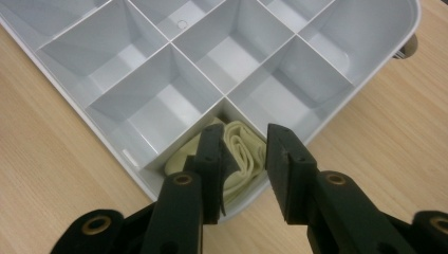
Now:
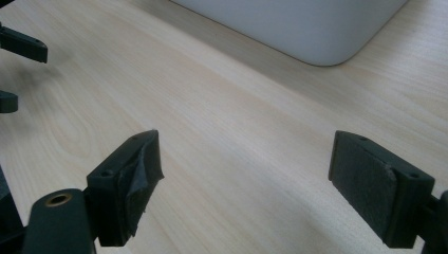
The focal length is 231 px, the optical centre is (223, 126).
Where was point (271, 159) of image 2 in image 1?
out of view
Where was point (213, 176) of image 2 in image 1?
out of view
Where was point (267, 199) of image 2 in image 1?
out of view
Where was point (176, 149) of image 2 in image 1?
out of view
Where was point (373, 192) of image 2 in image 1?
on the gripper
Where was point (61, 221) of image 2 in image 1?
on the gripper
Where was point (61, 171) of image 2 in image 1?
out of view
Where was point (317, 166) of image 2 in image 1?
out of view
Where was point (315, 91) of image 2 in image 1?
hidden
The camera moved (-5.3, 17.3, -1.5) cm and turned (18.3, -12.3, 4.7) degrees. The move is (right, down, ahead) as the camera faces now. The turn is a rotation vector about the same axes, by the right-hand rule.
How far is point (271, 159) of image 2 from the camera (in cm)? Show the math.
Same point in image 1: out of view, so can't triangulate
Estimated depth ~ 15.7 cm
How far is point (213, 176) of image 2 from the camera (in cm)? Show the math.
Same point in image 1: out of view, so can't triangulate
Estimated depth ~ 15.9 cm
